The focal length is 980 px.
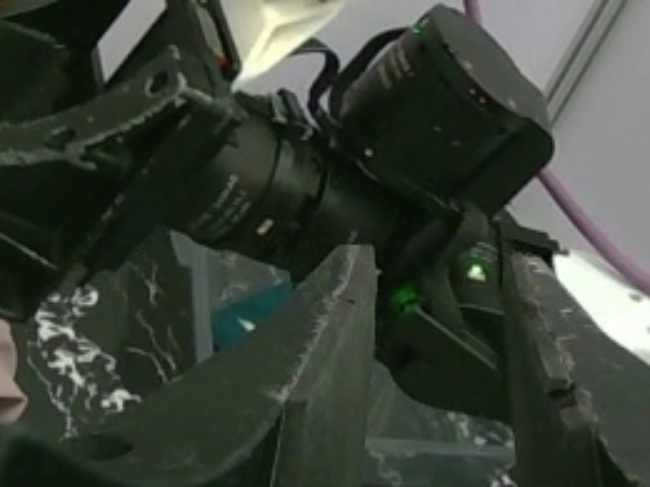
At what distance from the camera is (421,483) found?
0.82 metres

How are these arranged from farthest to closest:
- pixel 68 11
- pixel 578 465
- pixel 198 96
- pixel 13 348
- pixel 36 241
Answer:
pixel 13 348
pixel 68 11
pixel 36 241
pixel 198 96
pixel 578 465

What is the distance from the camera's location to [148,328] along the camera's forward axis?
0.87m

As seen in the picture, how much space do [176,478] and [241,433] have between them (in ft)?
0.05

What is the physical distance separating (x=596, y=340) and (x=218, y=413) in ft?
0.13

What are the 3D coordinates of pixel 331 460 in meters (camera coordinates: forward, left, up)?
(0.107, -0.001, -0.023)

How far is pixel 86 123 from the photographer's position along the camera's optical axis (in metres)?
0.29

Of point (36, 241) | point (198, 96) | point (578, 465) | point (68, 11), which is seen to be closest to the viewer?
point (578, 465)

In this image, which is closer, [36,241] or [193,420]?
[193,420]

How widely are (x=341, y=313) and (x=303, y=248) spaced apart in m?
0.25

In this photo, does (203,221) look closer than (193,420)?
No

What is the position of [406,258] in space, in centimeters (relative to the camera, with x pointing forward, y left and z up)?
(37.4, -3.2, -0.5)

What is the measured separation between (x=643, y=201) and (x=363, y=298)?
1.09 m

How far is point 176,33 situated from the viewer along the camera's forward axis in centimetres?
31.7

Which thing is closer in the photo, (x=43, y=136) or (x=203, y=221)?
(x=43, y=136)

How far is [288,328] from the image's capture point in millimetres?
110

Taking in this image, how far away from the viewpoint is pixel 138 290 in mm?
894

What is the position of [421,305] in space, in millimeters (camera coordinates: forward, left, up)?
(368, -37, -23)

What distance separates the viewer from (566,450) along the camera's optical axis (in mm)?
74

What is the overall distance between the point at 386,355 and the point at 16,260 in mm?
139

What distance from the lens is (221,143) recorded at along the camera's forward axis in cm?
30.6

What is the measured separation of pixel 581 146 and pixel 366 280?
3.795 feet

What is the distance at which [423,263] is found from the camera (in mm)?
370
